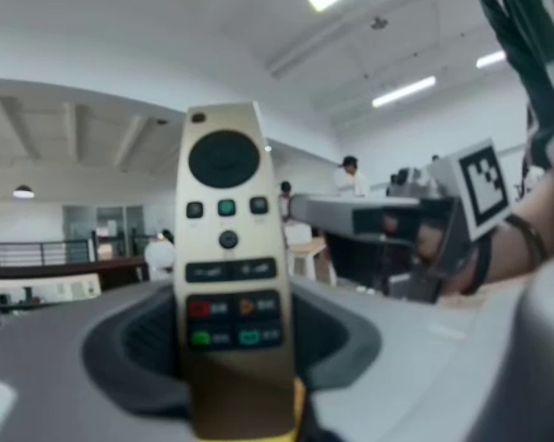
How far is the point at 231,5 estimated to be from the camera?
132.2 centimetres

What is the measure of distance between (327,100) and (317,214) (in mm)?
4444

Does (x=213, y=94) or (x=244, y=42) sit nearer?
(x=213, y=94)

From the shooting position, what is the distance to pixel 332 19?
1748 mm

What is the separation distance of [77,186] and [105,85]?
5538mm

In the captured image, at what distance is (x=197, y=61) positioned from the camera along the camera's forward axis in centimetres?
139.5

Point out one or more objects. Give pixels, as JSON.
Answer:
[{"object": "remote control", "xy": [226, 227]}]

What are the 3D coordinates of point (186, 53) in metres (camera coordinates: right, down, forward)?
(-0.823, -1.661, 1.294)

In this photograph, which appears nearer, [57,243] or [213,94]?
[213,94]

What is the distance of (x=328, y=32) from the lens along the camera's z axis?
1.849 metres

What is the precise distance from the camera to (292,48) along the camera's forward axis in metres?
2.220

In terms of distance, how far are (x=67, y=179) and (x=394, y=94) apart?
8.354m

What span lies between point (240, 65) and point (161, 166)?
440.2 cm

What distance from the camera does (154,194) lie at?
19.363 feet

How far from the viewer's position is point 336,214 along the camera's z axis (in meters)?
0.151

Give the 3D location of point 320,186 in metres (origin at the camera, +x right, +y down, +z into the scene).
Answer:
(1.127, -0.857, 4.973)

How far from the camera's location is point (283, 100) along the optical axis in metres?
2.658

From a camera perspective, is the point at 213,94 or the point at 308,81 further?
the point at 308,81
